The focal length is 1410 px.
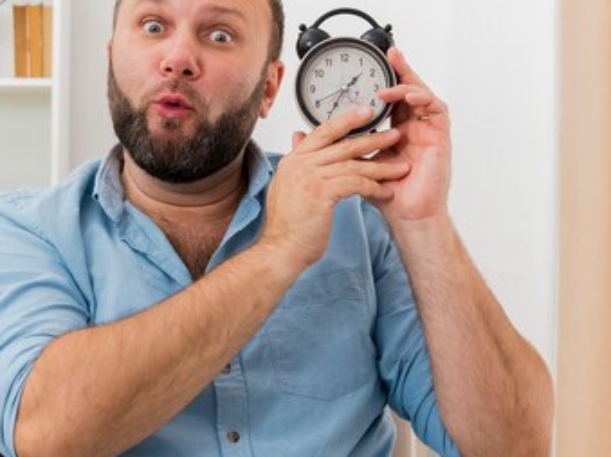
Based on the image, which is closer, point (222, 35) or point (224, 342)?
point (224, 342)

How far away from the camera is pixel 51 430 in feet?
4.99

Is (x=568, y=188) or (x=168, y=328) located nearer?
(x=168, y=328)

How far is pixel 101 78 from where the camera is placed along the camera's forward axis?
11.3ft

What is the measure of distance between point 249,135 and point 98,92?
1667 mm

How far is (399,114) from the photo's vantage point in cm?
172

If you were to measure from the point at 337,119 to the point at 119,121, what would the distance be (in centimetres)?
32

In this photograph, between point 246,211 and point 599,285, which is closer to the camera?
point 246,211

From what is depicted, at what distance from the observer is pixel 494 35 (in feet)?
10.9

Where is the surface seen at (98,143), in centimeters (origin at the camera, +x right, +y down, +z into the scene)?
(-51, -21, 345)

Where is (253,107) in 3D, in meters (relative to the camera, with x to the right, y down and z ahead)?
(-0.07, -0.16, 1.85)

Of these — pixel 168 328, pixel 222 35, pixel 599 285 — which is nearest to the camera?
pixel 168 328

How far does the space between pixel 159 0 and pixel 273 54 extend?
7.7 inches

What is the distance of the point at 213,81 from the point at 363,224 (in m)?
0.28

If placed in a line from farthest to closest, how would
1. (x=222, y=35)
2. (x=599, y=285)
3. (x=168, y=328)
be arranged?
(x=599, y=285)
(x=222, y=35)
(x=168, y=328)

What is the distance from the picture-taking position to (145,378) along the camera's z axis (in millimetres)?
1519

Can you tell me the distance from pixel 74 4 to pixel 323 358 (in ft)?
6.33

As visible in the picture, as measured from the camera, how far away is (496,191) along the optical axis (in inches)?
132

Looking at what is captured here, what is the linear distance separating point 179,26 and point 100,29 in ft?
5.59

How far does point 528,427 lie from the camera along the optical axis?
1.73 metres

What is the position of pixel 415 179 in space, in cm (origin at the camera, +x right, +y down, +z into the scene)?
(13, -6, 168)

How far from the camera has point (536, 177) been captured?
10.7 ft

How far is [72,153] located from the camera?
3.46m
